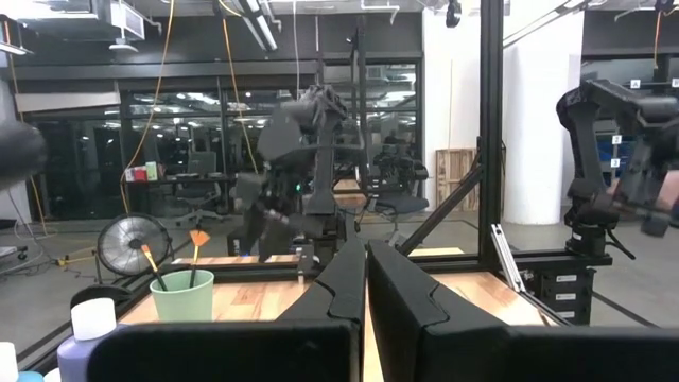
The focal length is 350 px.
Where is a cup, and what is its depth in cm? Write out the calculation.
Position in the image: (183, 295)
Endpoints: (151, 292), (212, 292)
Size in pixels = 212 - 151 = 61 px
Actual size ≈ 7.8 cm
Distance from the camera = focal length · actual size / size in pixels = 350 · 7.8 / 61 = 44.8 cm
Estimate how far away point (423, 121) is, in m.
4.066
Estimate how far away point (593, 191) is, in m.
0.737
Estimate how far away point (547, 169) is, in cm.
364.2
